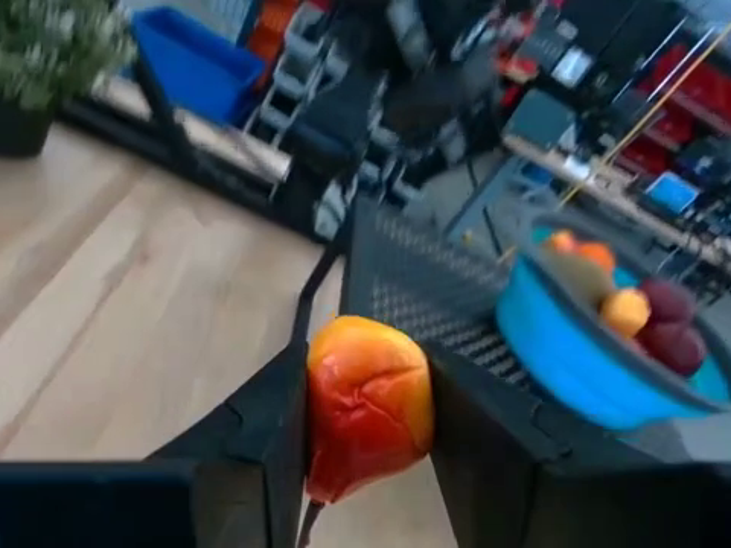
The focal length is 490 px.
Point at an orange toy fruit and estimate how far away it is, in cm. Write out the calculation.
Location: (369, 388)
Edge pixels: (370, 320), (370, 481)
Size in pixels = 481 - 320 = 161 px
Real size ≈ 2.9 cm
Distance from the camera = focal length · real size / size in pixels = 490 · 2.9 / 161 = 8.8 cm
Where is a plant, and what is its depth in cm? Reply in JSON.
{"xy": [38, 46], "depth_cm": 38.2}
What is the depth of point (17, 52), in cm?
37.6
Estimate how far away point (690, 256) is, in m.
2.488
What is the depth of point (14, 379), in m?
0.334
